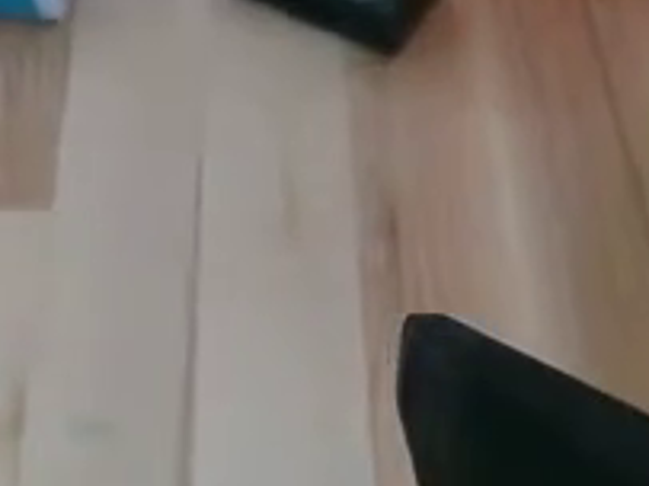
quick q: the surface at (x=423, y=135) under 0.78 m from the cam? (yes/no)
yes
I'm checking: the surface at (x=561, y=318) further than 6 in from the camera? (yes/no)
yes
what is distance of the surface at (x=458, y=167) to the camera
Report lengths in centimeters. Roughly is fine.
31 cm
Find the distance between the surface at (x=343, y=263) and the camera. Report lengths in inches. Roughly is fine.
12 in
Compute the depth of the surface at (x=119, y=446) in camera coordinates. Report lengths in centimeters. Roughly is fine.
26 cm
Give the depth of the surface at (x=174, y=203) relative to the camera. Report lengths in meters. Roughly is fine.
0.30 m
